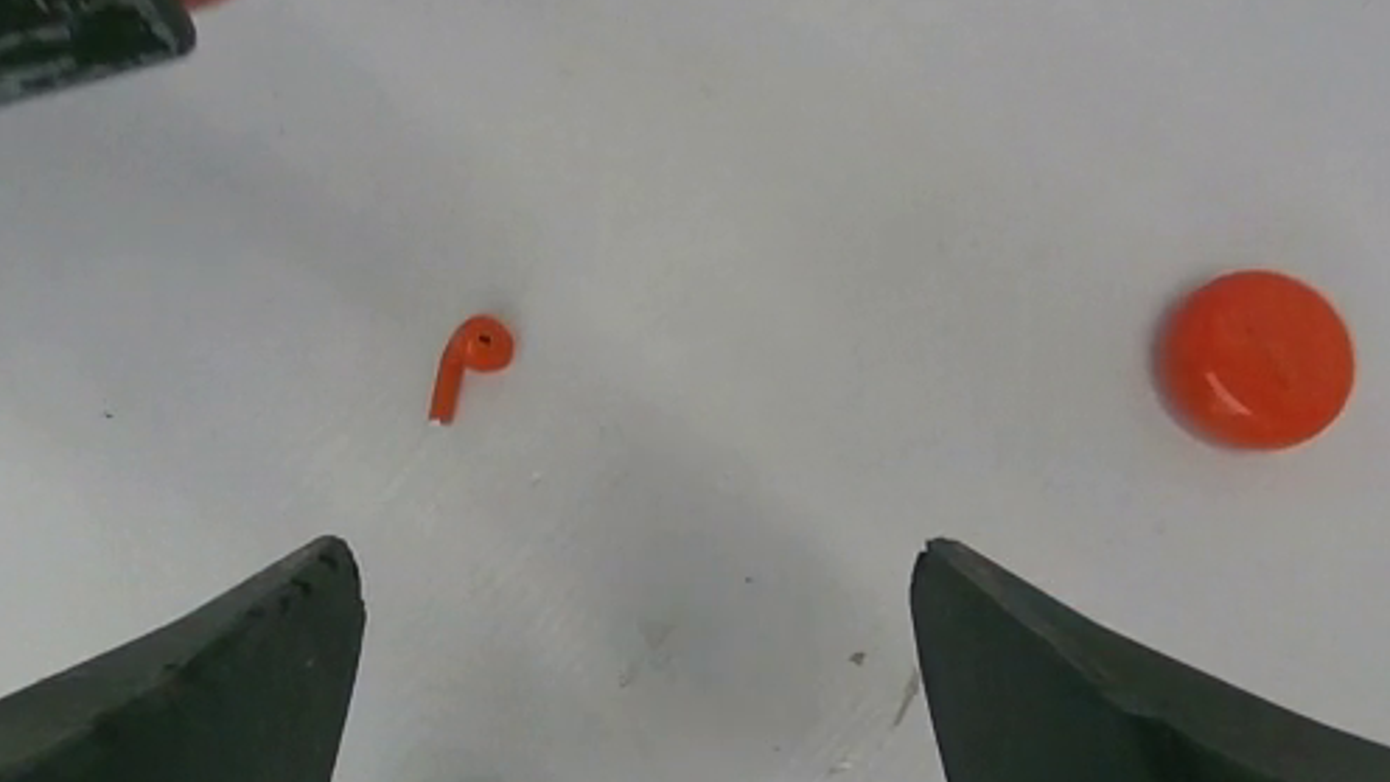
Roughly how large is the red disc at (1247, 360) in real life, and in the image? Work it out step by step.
True size ≈ 5.0 cm
Edge pixels: (1155, 360), (1354, 360)
Apparent size = 1354 - 1155 = 199 px
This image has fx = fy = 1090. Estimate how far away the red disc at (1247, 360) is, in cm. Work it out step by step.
Depth = focal length × true size / apparent size = 1090 × 5.0 / 199 = 27.4 cm
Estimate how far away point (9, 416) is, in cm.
29.8
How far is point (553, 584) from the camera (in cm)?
29.1
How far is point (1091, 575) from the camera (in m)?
0.294
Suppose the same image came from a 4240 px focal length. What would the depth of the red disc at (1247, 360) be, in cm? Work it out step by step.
Depth = focal length × true size / apparent size = 4240 × 5.0 / 199 = 106.5 cm
